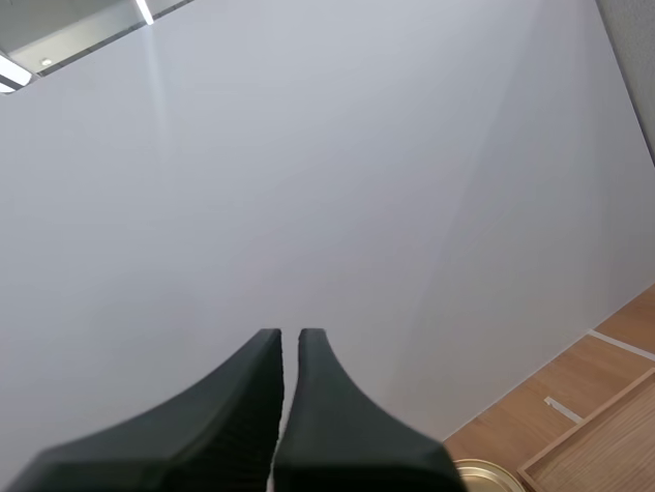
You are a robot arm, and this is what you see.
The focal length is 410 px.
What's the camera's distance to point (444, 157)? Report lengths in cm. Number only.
63.0
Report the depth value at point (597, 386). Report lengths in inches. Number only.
25.3
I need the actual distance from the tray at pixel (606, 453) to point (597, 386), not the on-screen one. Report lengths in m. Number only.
0.130
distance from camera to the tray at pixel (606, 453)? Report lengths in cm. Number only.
53.9
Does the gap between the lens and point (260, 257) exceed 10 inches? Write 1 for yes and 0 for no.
1
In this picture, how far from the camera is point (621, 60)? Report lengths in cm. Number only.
67.1
